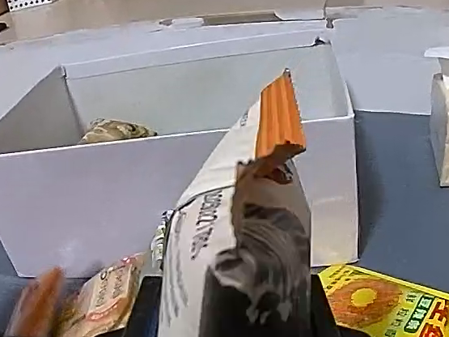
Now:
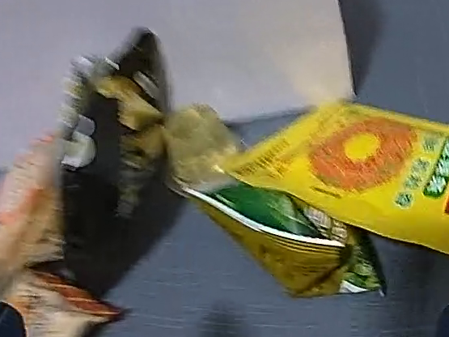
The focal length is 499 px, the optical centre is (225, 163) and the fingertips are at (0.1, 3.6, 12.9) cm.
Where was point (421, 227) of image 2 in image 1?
out of view
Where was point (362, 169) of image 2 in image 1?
[363, 312]
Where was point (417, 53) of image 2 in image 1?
[406, 228]
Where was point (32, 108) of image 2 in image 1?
[109, 235]
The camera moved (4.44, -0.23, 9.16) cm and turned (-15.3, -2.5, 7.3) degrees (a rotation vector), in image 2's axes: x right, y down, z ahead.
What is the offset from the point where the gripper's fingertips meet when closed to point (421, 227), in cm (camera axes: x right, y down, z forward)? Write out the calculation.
In image 1: out of view, so can't triangulate
Depth by eye ≈ 17.0 cm
Right of the camera ≈ 7.1 cm
Down from the camera ≈ 2.3 cm
From the fingertips = (right, down, depth) − fingertips = (7.1, 2.3, 17.0) − (0.1, 3.6, 12.9) = (7.0, -1.3, 4.1) cm
Is that point where the fingertips would close? no
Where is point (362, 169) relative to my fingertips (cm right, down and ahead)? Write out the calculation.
In image 1: (363, 312)
Lens distortion: too large to triangulate
Depth by eye ≈ 20.1 cm
Right of the camera ≈ 5.7 cm
Down from the camera ≈ 0.3 cm
From the fingertips = (right, down, depth) − fingertips = (5.7, 0.3, 20.1) − (0.1, 3.6, 12.9) = (5.6, -3.3, 7.2) cm
Is that point where the fingertips would close? no
